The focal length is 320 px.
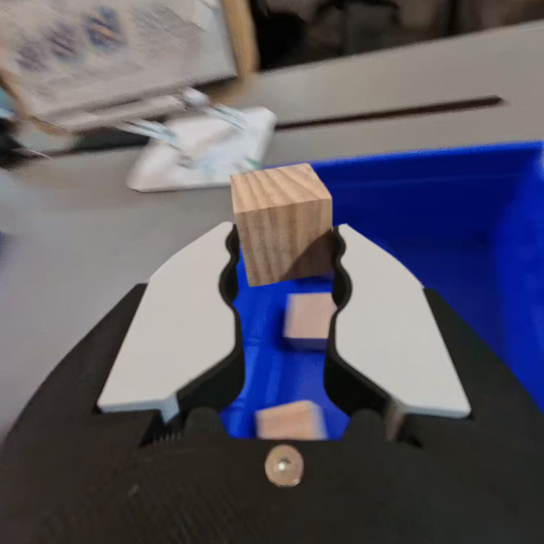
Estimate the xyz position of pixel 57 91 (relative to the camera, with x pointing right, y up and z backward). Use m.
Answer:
(-0.251, 0.216, -0.374)

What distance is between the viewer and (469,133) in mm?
351

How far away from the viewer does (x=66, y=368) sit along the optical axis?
7.4 cm

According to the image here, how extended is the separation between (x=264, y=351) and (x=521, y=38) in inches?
21.17

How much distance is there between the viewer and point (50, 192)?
24.00 inches

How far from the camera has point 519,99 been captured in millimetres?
349

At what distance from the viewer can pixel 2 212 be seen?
2.078ft

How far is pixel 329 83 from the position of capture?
49.3 centimetres

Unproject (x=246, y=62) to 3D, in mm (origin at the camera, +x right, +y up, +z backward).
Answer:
(-24, 207, -298)

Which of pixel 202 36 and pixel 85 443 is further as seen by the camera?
pixel 202 36

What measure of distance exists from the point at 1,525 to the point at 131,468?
0.062 feet

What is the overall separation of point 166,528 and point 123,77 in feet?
1.331

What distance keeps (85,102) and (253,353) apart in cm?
35.0

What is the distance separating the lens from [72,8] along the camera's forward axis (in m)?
0.312

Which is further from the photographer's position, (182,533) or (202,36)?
(202,36)

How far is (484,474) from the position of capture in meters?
0.055

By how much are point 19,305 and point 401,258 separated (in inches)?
19.93

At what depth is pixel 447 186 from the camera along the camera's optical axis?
249 mm

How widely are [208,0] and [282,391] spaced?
351 millimetres

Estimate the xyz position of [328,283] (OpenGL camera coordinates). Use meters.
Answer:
(0.059, -0.010, -0.321)
